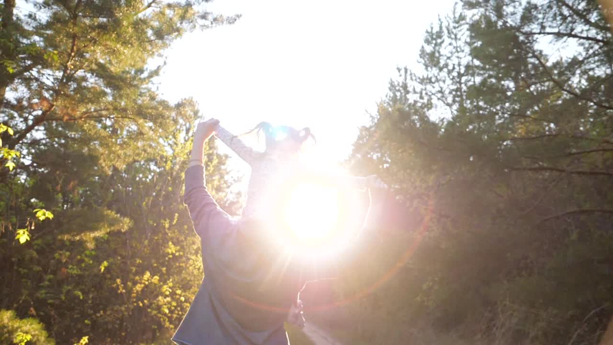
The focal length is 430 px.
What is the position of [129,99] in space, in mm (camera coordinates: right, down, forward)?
(-3170, -1296, 7637)

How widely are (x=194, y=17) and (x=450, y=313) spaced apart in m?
11.8

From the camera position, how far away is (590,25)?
8.15 meters

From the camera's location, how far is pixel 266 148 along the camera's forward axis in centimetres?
198

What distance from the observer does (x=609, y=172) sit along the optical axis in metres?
8.49

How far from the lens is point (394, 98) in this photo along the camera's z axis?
21.5 m

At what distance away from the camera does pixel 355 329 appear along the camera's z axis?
1706 centimetres

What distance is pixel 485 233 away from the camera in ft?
33.3

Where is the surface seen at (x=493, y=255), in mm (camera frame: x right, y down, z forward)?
(5118, 2267, 11727)

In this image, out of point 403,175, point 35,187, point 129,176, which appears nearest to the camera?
point 35,187

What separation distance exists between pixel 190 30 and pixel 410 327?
1270cm

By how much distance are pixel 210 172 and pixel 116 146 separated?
4.11 m

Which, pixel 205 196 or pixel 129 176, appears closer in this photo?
pixel 205 196

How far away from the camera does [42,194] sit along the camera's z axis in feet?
30.3

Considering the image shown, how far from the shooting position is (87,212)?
8109mm

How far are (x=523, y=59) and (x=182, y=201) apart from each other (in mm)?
8677

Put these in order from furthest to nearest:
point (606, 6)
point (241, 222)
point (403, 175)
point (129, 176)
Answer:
point (403, 175)
point (129, 176)
point (606, 6)
point (241, 222)

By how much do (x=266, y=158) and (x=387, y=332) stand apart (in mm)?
14546

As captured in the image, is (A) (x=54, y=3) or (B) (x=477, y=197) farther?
(B) (x=477, y=197)

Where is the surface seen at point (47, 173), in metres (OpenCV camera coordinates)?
(-5.59, 0.03, 9.23)

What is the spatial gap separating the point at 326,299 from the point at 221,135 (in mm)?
22579

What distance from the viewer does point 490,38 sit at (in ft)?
27.9

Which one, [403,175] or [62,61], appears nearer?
[62,61]
